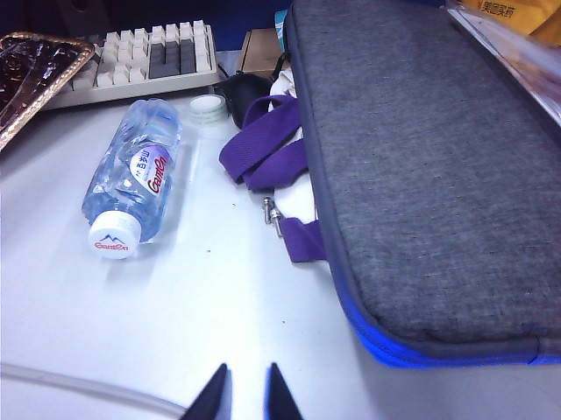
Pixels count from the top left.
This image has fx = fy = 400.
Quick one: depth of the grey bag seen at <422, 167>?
From where the picture was taken, the grey bag seen at <422, 167> is about 25 cm away.
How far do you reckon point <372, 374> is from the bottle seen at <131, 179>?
Going straight from point <372, 374> to the bottle seen at <131, 179> covers 21 cm.
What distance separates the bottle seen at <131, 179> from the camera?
The distance from the camera to the bottle seen at <131, 179> comes out to 29 cm.
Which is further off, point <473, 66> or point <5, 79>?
Of the pair point <473, 66> and point <5, 79>, the one farther out is point <5, 79>.
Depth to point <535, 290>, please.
Measured from the camera, point <535, 290> is 17 cm away.
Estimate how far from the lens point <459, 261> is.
The estimated depth of point <459, 261> from the camera is 19 cm.
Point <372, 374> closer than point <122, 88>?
Yes.
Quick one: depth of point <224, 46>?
Point <224, 46> sits 66 cm from the camera.
